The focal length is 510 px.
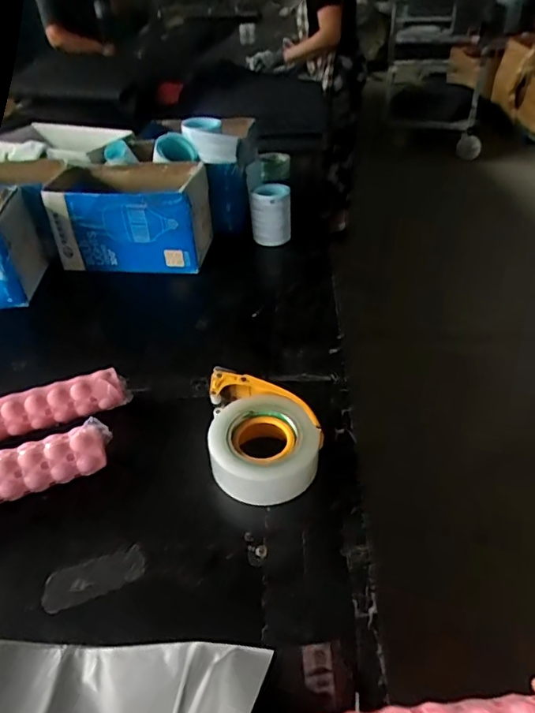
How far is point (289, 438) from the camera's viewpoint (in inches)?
23.52

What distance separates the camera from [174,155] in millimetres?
1119

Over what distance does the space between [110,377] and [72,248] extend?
0.449 m

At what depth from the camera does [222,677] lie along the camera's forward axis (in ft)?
1.194

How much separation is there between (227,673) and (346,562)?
0.604 ft

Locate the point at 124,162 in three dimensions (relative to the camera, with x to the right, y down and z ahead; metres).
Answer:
(-0.297, -0.403, 1.067)

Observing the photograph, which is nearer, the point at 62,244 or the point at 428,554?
the point at 62,244

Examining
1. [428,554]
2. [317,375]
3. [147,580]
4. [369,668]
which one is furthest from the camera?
[428,554]

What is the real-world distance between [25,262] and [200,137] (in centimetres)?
44.3

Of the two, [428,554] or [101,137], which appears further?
[428,554]

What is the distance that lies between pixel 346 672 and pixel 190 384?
1.388ft

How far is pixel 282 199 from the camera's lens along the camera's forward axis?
107.8 cm

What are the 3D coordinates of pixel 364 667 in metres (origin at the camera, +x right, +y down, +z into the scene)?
(0.083, 0.264, 0.436)

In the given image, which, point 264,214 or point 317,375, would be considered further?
point 264,214

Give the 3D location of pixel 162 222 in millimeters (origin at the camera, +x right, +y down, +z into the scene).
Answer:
(-194, -250, 957)

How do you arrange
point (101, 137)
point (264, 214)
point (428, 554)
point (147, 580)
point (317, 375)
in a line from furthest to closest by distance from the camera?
point (428, 554) > point (101, 137) > point (264, 214) > point (317, 375) > point (147, 580)

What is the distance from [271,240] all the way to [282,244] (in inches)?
0.97

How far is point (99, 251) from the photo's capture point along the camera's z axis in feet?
3.321

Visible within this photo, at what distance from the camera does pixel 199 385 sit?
2.416 feet

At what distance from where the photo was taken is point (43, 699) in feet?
1.367

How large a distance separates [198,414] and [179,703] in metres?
0.376

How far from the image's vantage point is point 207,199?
1085mm

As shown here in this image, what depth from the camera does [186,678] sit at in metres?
0.378
